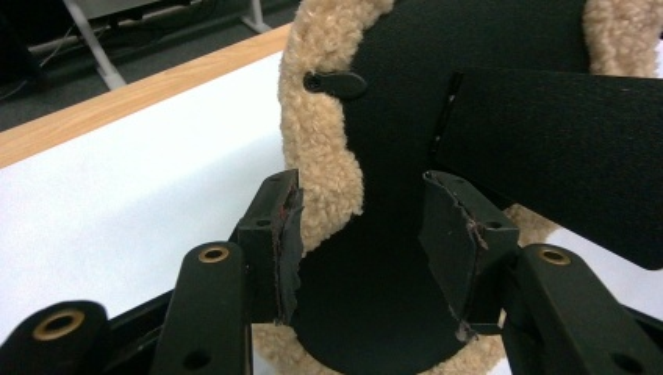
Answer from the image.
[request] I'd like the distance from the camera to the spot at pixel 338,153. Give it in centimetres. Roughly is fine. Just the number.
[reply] 15
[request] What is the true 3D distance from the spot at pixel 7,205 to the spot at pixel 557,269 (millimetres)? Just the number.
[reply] 354
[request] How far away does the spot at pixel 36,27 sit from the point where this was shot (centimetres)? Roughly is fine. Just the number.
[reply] 139
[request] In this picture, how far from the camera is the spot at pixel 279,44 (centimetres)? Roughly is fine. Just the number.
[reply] 46
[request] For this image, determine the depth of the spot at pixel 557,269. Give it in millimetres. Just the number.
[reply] 62
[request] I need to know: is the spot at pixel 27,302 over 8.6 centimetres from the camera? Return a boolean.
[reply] true
